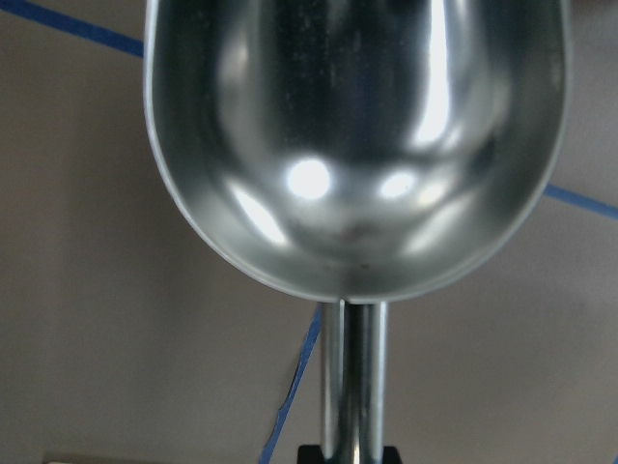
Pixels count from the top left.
Input: Of pixel (151, 98) and pixel (63, 299), which one is farther from the camera?
Output: pixel (63, 299)
Input: What's the straight distance from pixel (511, 96) over to pixel (304, 417)?
Output: 35.5 cm
Input: Which of these two is further from the camera: pixel (359, 416), pixel (78, 261)?
Output: pixel (78, 261)
Input: How much distance separates the camera from pixel (520, 129)?
Output: 13.1 cm
Input: Say whether pixel (304, 417) is located less than 20 cm from the camera that shot this. Answer yes or no.
Output: no
Input: Taking 30 cm as the threshold, is pixel (511, 96) beyond it from the camera? Answer yes or no.
Output: no
Input: How far would I have to move to get from pixel (63, 299) to pixel (359, 416) in a straight line?
Output: 28.6 cm
Input: Please give distance of pixel (151, 98) from pixel (520, 129).
Output: 10.7 cm
